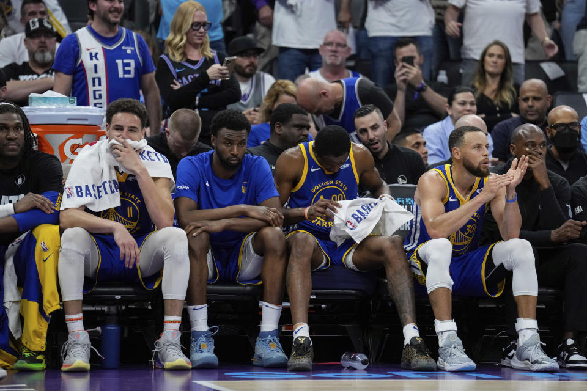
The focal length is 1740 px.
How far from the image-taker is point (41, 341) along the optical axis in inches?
397

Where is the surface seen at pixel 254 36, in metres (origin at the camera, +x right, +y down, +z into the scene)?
(-0.46, -1.87, 20.42)

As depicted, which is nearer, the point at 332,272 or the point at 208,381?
the point at 208,381

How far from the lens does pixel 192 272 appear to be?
10.6 metres

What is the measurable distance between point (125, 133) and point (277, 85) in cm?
509

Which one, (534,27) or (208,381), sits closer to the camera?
(208,381)

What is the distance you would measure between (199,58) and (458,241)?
172 inches

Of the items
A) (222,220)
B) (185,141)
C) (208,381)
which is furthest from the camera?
(185,141)

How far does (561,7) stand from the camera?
21094 mm

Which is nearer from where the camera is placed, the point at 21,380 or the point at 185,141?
the point at 21,380

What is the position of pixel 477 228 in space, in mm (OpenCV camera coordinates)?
(1236, 219, 11664)

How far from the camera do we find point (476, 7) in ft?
64.2

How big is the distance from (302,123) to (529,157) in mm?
1956

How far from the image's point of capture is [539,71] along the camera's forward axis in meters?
20.3

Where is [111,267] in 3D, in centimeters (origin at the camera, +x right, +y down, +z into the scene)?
(-111, 44, 1059)

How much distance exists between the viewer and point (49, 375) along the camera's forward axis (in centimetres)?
966

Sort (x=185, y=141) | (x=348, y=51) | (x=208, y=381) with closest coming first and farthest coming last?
(x=208, y=381), (x=185, y=141), (x=348, y=51)

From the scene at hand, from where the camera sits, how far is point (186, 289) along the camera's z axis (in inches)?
418

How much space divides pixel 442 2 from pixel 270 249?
9.94m

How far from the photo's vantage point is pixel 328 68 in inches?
701

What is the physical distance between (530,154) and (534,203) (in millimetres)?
349

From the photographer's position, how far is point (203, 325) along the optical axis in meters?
10.5

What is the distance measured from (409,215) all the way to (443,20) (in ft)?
30.1
